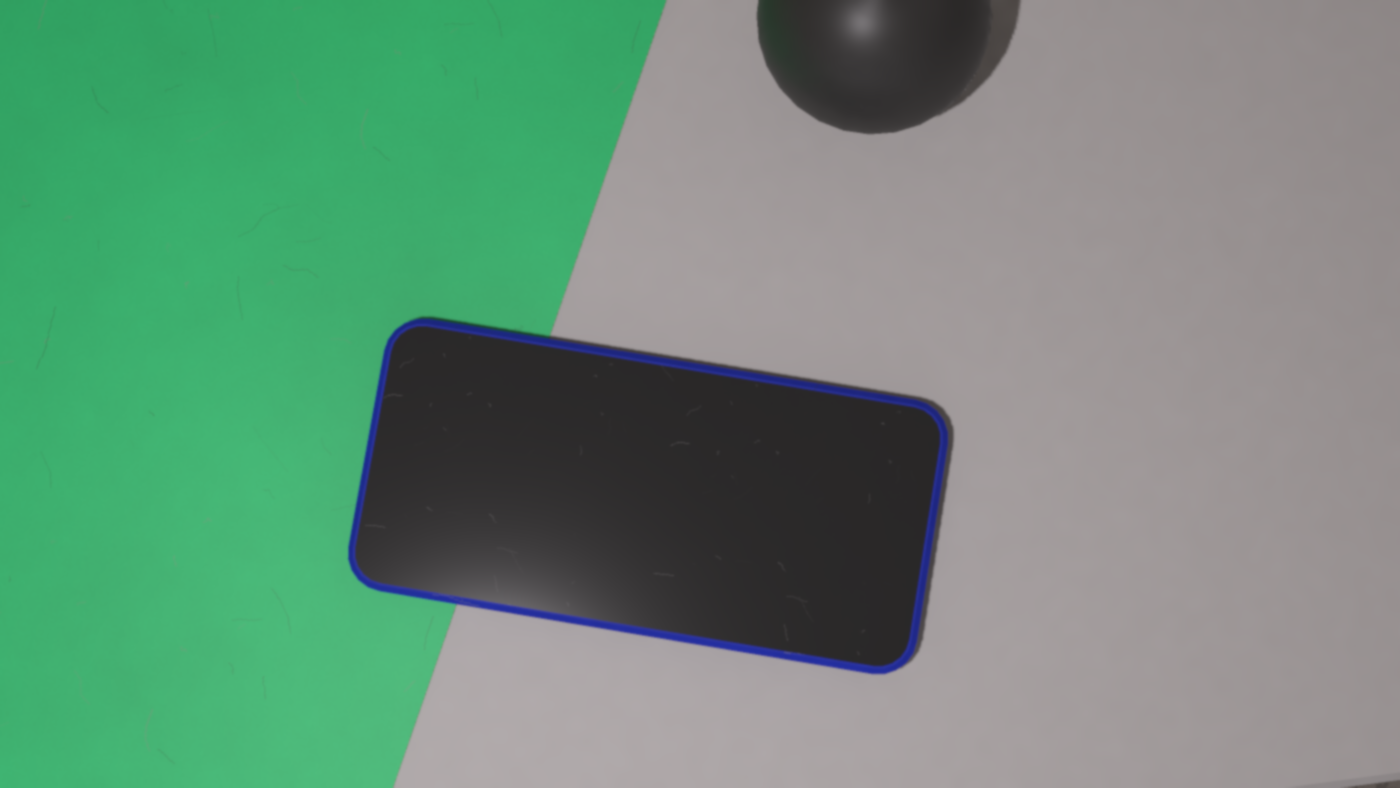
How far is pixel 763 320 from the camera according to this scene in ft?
1.89

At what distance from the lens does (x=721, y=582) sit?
559 millimetres

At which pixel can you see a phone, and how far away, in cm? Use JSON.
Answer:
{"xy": [649, 496], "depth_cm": 56.1}

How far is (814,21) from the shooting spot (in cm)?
53.0

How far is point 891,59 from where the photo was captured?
20.83 inches

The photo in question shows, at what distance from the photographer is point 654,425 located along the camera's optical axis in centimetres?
56.3

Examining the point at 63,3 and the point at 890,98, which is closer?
the point at 890,98

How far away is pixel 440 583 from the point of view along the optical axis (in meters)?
0.56

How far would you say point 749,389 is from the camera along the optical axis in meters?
0.56

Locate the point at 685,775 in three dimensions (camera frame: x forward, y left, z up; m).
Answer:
(0.564, 0.004, -0.094)

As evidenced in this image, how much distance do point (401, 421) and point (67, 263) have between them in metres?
0.10

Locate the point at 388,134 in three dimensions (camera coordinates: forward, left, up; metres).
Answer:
(0.579, 0.079, 0.066)

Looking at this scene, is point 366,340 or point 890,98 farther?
point 366,340

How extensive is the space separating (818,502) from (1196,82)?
0.474ft

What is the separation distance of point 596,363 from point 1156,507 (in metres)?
0.14

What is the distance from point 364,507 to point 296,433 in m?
0.03

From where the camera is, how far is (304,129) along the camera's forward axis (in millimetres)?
579
